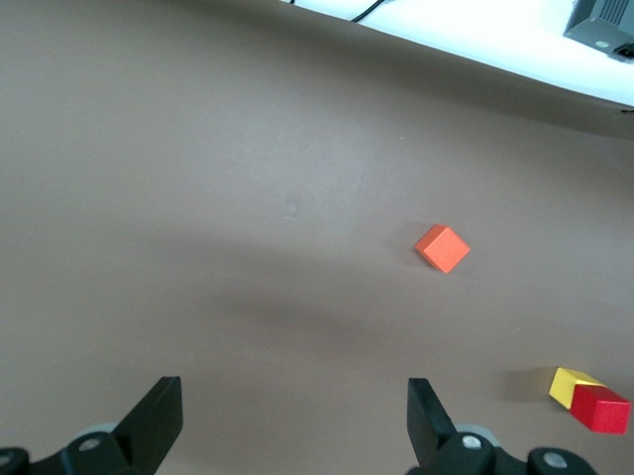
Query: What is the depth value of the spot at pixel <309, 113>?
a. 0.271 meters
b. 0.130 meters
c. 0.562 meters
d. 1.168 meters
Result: c
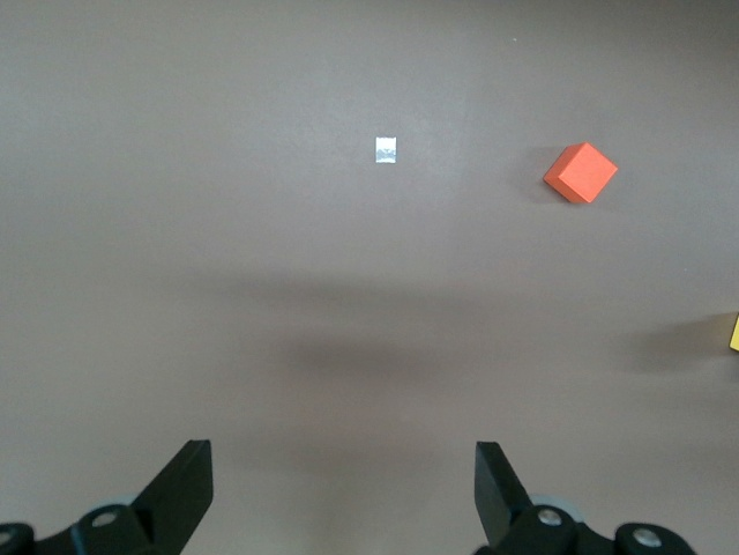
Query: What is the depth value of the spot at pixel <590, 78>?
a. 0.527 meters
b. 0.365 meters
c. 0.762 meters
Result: a
